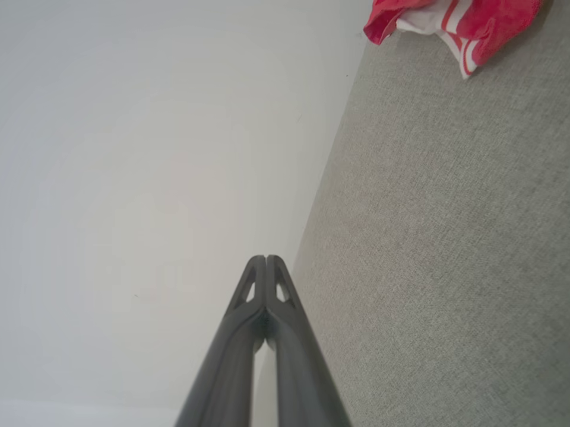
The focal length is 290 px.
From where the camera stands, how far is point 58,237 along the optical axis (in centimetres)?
51.1

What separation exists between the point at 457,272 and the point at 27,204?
2.063 feet

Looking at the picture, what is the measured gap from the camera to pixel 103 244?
1.763 feet

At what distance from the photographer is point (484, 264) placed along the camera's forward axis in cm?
15.2

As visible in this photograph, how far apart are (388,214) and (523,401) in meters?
0.13

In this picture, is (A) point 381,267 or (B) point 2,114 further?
(B) point 2,114

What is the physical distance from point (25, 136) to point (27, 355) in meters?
0.49

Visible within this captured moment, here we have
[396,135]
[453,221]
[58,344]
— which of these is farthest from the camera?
[58,344]

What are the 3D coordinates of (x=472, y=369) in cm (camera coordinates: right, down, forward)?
(9.3, 7.8, 15.0)

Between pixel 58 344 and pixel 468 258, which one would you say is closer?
pixel 468 258

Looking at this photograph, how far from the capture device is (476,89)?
0.17m

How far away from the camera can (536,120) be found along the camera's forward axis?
0.444 feet

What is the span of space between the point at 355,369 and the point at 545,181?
7.51 inches

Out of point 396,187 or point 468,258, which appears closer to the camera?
point 468,258

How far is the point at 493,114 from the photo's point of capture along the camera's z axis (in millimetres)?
157

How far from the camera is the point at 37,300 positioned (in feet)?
1.80

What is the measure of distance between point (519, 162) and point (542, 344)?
7.9 centimetres

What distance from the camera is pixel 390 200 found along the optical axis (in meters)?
0.23

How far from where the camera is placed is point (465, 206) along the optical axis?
16.5 cm

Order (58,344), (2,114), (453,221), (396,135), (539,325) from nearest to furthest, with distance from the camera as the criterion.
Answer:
(539,325), (453,221), (396,135), (2,114), (58,344)

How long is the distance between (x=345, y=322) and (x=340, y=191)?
0.13 metres

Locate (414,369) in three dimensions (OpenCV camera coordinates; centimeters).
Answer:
(7.9, 9.6, 18.5)

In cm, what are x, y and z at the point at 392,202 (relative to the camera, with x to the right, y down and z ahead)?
(8.0, -0.8, 22.8)
